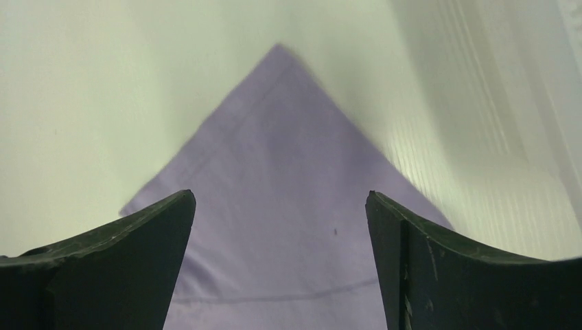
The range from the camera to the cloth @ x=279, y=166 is 0.225m.
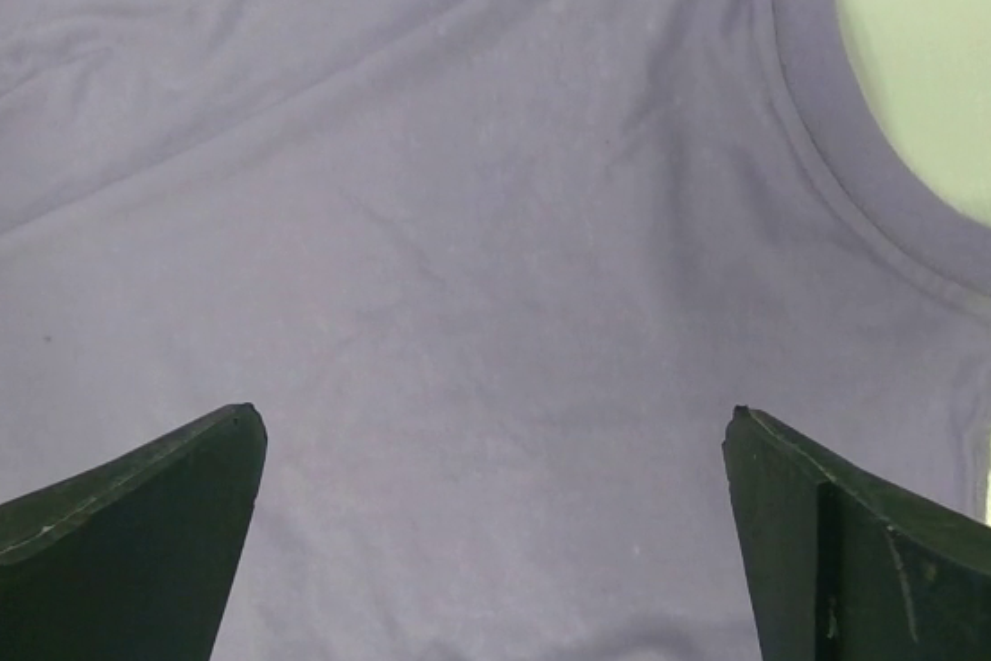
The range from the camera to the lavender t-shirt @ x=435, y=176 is 0.293m.
